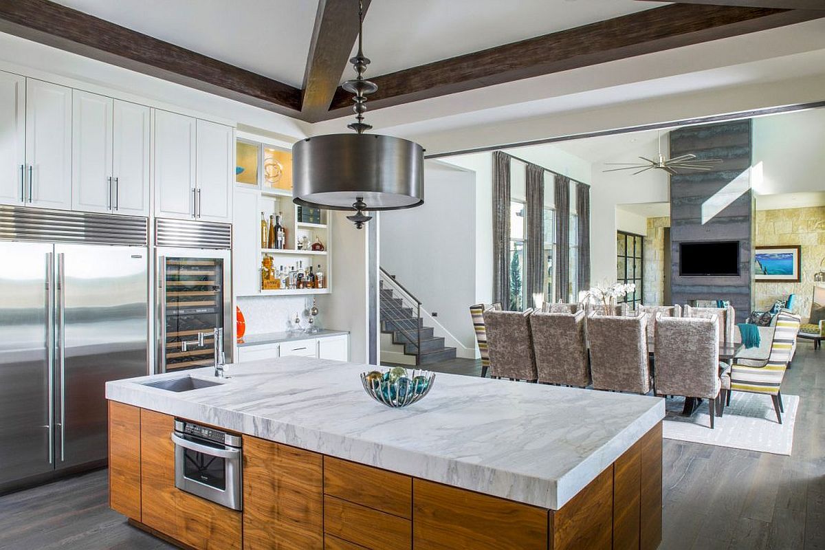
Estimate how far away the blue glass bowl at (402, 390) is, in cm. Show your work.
Endpoints: (361, 380), (434, 380)
Real size ≈ 30.4 cm
Size in the image = 434 - 361 = 73 px
Focal length ≈ 560 px
Depth = focal length · real size / size in the image = 560 · 30.4 / 73 = 233.2 cm
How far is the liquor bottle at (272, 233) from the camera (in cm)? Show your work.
Endpoints: (274, 214), (272, 248)
Real size ≈ 33.4 cm
Size in the image = √((274 - 272)² + (248 - 214)²) = 34 px
Depth = focal length · real size / size in the image = 560 · 33.4 / 34 = 550.1 cm
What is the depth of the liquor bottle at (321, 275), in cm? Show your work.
Endpoints: (320, 264), (320, 288)
Real size ≈ 26.0 cm
Size in the image = 288 - 264 = 24 px
Depth = focal length · real size / size in the image = 560 · 26.0 / 24 = 606.7 cm
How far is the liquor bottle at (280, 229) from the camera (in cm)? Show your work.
Endpoints: (279, 213), (279, 249)
Real size ≈ 35.5 cm
Size in the image = 249 - 213 = 36 px
Depth = focal length · real size / size in the image = 560 · 35.5 / 36 = 552.2 cm
